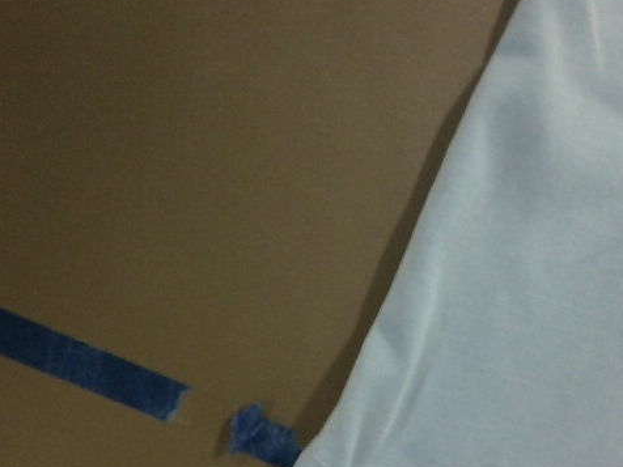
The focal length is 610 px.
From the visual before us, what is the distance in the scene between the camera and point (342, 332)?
0.503 feet

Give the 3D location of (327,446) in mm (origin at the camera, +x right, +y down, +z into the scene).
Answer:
(4, 54, 151)

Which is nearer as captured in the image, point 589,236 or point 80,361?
point 80,361

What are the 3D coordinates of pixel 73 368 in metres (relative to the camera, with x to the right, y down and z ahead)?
(-0.057, 0.032, 0.142)

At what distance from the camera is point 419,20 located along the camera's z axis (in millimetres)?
157

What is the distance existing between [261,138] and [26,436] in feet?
0.30

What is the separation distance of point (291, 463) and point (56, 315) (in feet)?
0.22

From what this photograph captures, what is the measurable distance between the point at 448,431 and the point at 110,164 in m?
0.11

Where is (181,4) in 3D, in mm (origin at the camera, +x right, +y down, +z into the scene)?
(-31, -54, 147)

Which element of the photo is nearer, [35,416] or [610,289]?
[35,416]

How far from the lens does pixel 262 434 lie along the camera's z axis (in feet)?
0.49

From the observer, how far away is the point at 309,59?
15.2 centimetres

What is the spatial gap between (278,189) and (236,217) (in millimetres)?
13

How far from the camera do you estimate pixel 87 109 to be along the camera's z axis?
0.14 meters

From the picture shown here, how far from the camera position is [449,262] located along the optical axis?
0.516 feet

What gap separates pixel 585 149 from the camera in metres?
0.16

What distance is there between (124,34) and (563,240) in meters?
0.12

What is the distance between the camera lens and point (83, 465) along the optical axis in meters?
0.14

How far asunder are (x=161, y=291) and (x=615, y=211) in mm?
120

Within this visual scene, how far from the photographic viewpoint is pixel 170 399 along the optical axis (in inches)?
5.75
